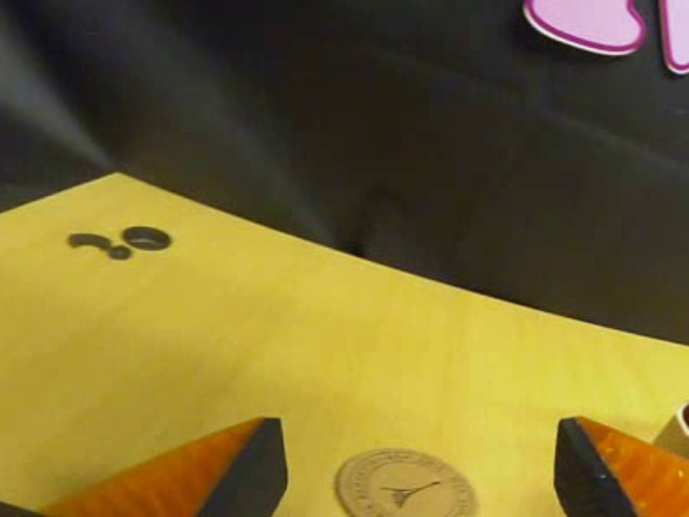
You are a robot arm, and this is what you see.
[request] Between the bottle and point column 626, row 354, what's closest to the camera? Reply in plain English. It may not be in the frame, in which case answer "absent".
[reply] absent
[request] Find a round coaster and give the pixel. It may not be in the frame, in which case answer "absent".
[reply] column 406, row 495
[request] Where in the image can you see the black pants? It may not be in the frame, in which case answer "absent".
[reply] absent
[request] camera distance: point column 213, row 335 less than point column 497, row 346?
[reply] yes
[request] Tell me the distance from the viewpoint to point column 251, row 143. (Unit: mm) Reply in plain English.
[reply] That's 571 millimeters.
